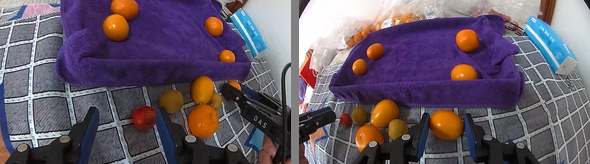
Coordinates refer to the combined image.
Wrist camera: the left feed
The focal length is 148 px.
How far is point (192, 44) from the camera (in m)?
0.237
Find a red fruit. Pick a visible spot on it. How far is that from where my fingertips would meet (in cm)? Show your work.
Where the fingertips would meet: pixel (126, 111), depth ≈ 13.1 cm
Red fruit: pixel (144, 118), depth ≈ 13.3 cm
Forward = object depth − fingertip depth = 13.3 − 13.1 = 0.2 cm
Right of the fingertips ≈ 1.7 cm
Down from the fingertips ≈ 0.8 cm
Distance = √(forward² + right² + down²) = √(0.2² + 1.7² + 0.8²) = 1.9 cm
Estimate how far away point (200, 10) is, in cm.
31.2
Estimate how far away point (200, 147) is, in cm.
6.6
